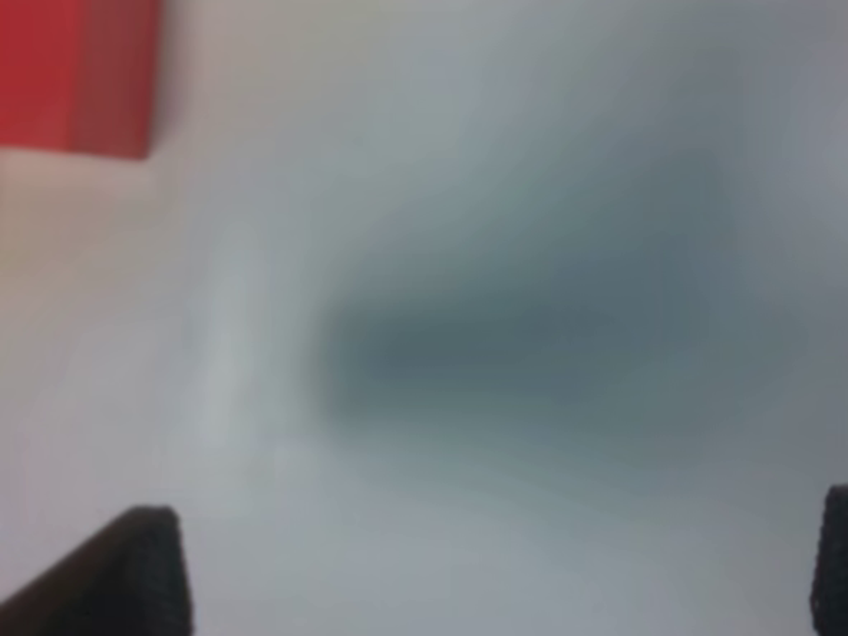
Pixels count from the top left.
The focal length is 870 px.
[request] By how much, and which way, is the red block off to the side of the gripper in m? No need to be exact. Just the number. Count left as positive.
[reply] 0.07
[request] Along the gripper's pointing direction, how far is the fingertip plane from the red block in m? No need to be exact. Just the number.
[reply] 0.08
